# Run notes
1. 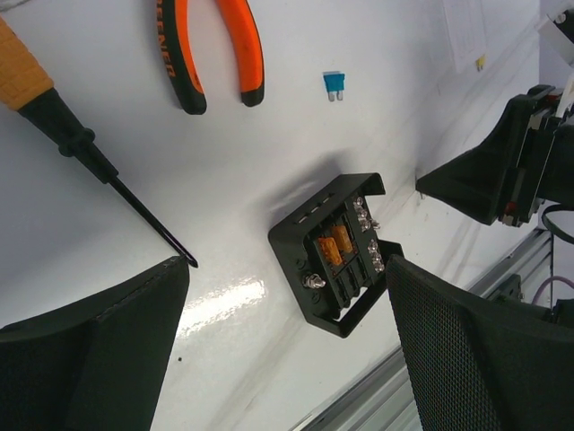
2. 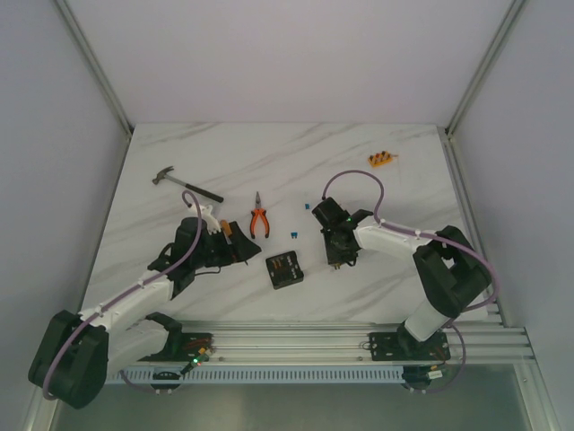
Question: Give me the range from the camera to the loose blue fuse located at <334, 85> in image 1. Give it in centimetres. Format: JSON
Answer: {"result_cm": 25.7}

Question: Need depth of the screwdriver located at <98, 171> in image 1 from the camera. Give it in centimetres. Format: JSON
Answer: {"result_cm": 15.4}

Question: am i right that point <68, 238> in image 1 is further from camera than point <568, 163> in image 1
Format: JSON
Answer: {"result": false}

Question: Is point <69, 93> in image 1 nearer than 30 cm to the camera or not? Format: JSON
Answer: {"result": true}

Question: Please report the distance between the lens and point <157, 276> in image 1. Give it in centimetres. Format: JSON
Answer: {"result_cm": 11.9}

